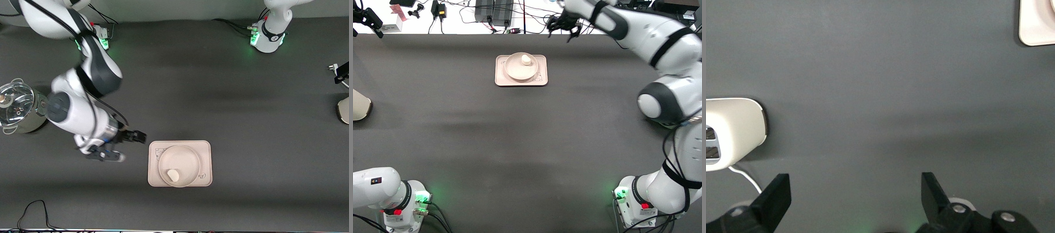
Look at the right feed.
1. Left or right of the claw is the cream toaster at (723, 131)?
Options: left | right
left
2. How far does the arm still need to advance before the fingertips are even with the cream toaster at (723, 131)?
Options: 0.286 m | 0.139 m
0.286 m
